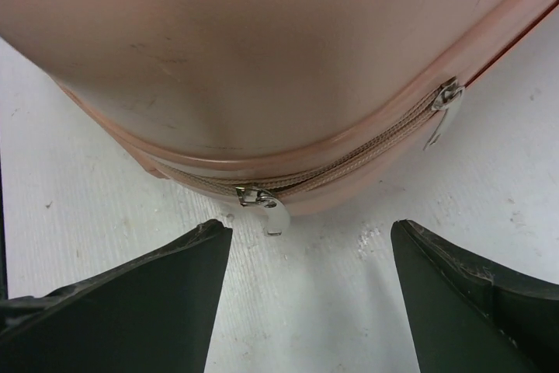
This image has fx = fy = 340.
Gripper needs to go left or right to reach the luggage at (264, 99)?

Left, I think.

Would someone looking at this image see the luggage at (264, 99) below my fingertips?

No.

